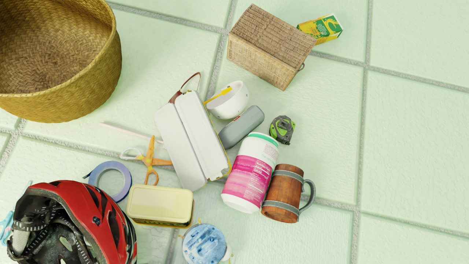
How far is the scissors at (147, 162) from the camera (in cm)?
75.9
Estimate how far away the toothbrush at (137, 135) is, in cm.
78.1
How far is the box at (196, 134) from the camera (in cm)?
74.2
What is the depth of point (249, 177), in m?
0.699
